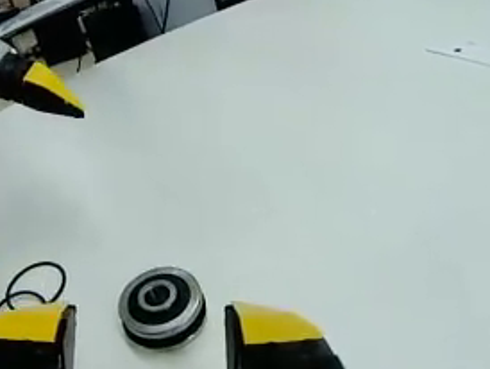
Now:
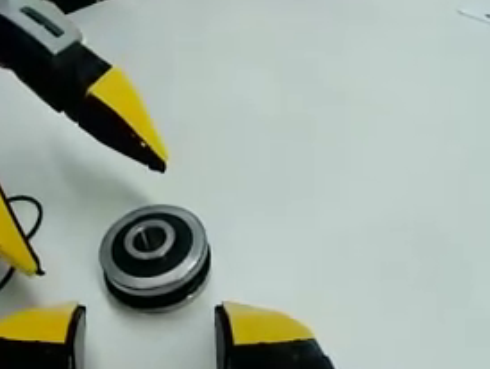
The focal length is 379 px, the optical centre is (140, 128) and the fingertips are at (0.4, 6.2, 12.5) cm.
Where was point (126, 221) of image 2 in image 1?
[137, 281]
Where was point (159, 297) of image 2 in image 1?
[167, 338]
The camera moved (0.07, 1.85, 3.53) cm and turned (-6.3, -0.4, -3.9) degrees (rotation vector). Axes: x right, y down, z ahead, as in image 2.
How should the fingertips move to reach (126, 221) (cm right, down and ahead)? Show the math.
Match in image 1: (137, 281)
Lens distortion: too large to triangulate
Depth ~ 15.1 cm
Right of the camera = (x - centre x) * depth / focal length = (126 - 140) * 15.1 / 379 = -0.6 cm
Down from the camera = (y - centre y) * depth / focal length = (221 - 128) * 15.1 / 379 = 3.7 cm
From the fingertips = (right, down, depth) - fingertips = (-0.6, 3.7, 15.1) - (0.4, 6.2, 12.5) = (-1.0, -2.5, 2.6) cm
If I closed now, would that point be between the fingertips? no
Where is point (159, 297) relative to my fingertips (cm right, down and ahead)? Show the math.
Match in image 1: (167, 338)
Lens distortion: too large to triangulate
Depth ~ 12.6 cm
Right of the camera ~ 0.7 cm
Down from the camera ~ 6.0 cm
From the fingertips = (right, down, depth) - fingertips = (0.7, 6.0, 12.6) - (0.4, 6.2, 12.5) = (0.3, -0.2, 0.1) cm
If I closed now, would that point be between the fingertips? yes
